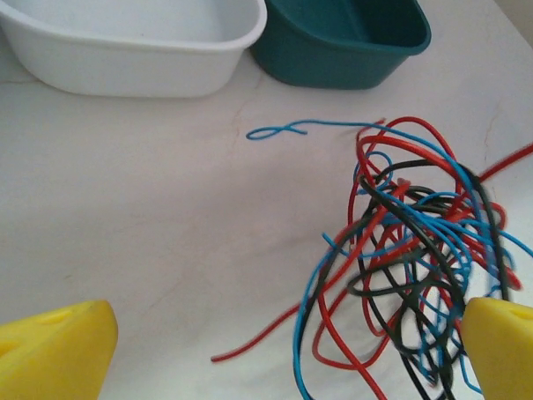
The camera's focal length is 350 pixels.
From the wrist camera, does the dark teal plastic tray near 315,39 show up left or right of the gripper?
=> Right.
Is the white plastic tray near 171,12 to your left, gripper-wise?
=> Yes.
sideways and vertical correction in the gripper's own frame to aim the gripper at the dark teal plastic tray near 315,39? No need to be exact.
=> 2 cm to the right / 6 cm up.
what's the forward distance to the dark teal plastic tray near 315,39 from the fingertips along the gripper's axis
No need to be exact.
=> 20 cm.
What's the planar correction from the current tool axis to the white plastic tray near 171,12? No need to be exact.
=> 10 cm to the left / 8 cm up.
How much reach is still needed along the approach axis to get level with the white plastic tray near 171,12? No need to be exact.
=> 25 cm.
